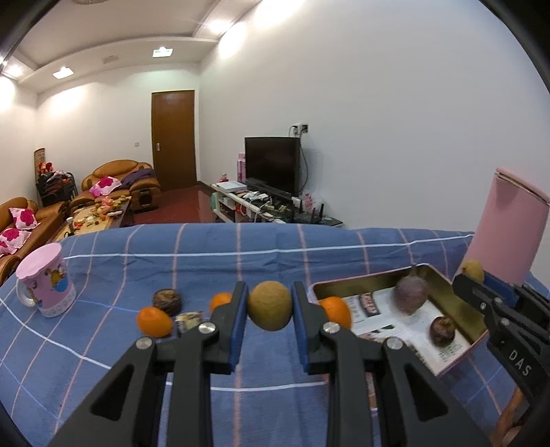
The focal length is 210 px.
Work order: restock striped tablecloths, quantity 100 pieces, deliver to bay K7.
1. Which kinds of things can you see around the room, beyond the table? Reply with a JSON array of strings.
["television", "sofa", "armchair", "door", "cushions", "coffee table"]
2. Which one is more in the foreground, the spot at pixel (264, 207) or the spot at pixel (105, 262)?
the spot at pixel (105, 262)
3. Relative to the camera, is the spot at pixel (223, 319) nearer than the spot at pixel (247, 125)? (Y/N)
Y
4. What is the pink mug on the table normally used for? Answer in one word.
Drinking
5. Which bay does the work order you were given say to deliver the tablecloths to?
Bay K7
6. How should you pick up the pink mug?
Gently, keeping it upright
